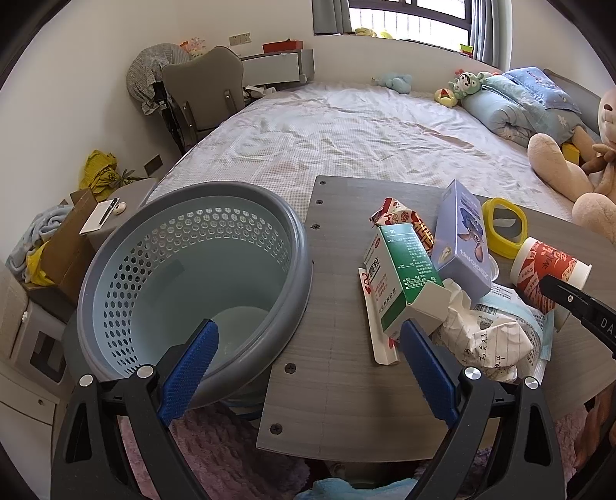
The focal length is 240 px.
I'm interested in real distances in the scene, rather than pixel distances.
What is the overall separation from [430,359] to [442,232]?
141 millimetres

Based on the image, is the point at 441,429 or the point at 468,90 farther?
the point at 468,90

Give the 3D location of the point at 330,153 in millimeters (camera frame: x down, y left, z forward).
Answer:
(-244, -56, 566)

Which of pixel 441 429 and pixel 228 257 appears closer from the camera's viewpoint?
pixel 441 429

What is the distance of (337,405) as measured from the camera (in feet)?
0.444

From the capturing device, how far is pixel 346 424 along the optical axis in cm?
12.5

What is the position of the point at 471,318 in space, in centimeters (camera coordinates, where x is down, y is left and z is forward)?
(4.4, -11.0, 12.7)

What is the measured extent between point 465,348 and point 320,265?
14.2cm

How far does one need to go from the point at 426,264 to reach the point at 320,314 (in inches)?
3.55

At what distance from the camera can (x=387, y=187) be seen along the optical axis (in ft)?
0.956

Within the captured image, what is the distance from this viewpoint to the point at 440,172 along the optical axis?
0.494m

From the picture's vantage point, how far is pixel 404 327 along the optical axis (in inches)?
4.13

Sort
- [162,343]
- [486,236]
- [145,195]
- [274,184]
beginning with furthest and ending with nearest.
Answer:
1. [145,195]
2. [274,184]
3. [162,343]
4. [486,236]

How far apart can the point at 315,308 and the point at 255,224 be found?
15.4 cm

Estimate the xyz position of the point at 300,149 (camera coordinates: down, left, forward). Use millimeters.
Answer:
(-266, 20, 588)

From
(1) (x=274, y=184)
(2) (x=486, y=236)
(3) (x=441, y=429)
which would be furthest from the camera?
(1) (x=274, y=184)

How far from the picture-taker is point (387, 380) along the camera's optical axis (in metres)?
0.144

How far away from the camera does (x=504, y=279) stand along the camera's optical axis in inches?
7.36

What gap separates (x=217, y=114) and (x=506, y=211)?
1.357m

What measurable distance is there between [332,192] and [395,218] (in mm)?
113

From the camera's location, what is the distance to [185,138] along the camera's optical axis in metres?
1.268

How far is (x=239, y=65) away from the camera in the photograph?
0.867 m

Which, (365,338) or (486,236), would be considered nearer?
(365,338)
